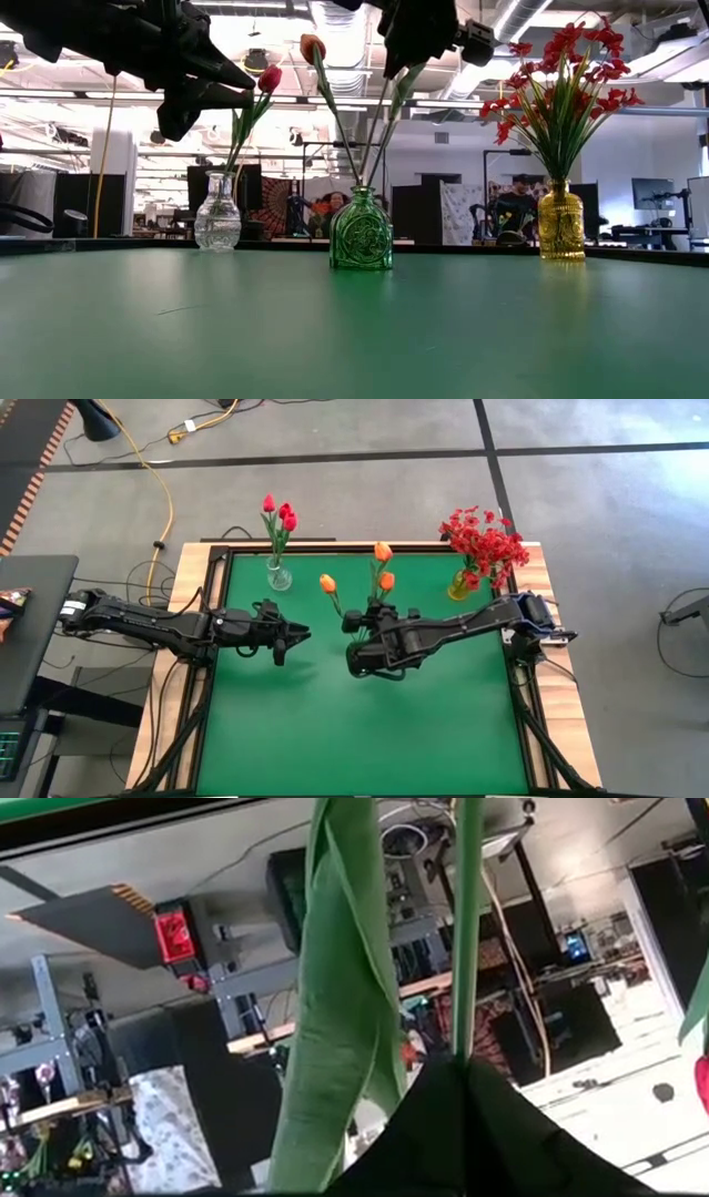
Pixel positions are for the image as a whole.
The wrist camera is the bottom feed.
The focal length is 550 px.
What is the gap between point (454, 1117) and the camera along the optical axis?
0.253 feet

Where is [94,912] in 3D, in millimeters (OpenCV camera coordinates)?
(-1250, -412, 2753)

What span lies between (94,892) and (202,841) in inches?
23.01

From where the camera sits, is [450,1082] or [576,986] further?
[576,986]

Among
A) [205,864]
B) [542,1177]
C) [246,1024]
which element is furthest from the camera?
[246,1024]

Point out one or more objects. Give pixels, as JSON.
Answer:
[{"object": "orange tulip stem", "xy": [468, 871]}]

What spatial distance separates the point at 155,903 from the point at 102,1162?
1838 mm

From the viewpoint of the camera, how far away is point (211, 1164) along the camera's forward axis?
17.580 ft

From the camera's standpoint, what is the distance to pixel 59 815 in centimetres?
39.6

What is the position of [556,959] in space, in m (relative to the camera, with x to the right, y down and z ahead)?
(1.214, -0.227, 3.169)

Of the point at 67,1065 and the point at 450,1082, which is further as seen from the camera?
the point at 67,1065

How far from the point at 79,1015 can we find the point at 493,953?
8.551 ft

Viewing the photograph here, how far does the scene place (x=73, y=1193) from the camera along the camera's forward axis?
353.9 cm

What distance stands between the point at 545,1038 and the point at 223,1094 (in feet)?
11.648

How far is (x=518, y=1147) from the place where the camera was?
0.068m

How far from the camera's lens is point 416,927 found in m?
3.071

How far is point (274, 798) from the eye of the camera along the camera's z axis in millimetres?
423

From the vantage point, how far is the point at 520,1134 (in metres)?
0.071
